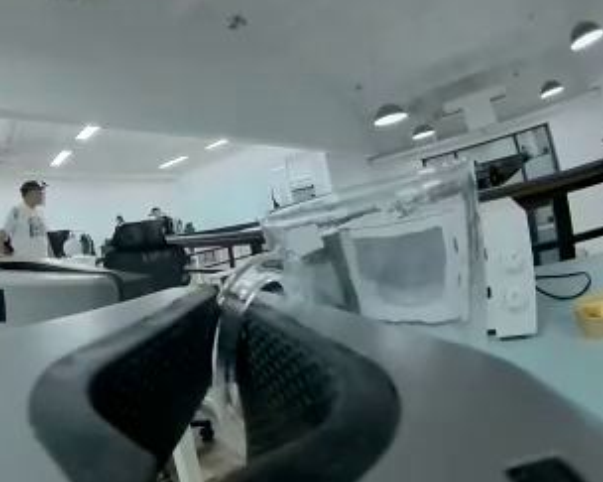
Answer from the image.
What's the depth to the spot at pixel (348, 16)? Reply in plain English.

3.31 m.

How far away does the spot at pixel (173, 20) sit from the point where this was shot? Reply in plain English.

Close to 2.53 m.

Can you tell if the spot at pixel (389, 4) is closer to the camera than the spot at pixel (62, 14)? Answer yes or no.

no

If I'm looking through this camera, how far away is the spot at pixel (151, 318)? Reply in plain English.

It's roughly 0.09 m from the lens.

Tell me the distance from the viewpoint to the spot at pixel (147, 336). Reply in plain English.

It's 0.08 m away.

